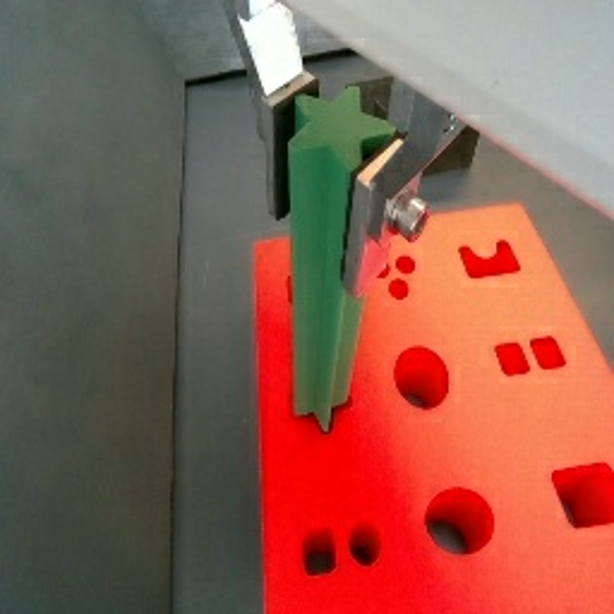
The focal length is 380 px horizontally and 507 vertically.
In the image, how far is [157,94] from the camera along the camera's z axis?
0.46 metres

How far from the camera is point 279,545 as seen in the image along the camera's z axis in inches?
8.10

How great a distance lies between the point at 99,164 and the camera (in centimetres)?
34.2

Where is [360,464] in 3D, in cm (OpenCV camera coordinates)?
(3.6, 6.9, 22.4)

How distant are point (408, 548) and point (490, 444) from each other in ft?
0.23

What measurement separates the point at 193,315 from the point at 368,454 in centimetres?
19.4

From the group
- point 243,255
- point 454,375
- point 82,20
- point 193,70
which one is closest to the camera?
point 454,375

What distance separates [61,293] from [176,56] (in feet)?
1.22

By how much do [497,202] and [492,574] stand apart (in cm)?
29.4

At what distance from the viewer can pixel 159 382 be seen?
0.30m

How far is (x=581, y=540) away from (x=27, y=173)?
0.40 metres

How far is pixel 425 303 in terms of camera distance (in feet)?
0.90

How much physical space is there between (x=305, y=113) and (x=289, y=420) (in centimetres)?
15.5

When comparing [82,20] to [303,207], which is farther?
[82,20]

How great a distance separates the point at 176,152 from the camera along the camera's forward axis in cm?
44.2

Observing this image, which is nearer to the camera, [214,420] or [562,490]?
[562,490]

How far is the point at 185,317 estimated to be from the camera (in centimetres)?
34.5

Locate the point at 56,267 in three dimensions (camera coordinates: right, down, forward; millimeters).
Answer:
(-176, -23, 269)

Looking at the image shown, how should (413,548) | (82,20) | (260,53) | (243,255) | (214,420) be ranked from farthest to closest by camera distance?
(82,20), (243,255), (214,420), (413,548), (260,53)

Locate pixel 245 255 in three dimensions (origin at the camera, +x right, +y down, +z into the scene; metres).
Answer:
(-0.054, -0.041, 0.376)

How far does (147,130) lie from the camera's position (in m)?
0.42

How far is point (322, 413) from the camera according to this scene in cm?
21.8

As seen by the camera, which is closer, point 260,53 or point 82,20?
point 260,53
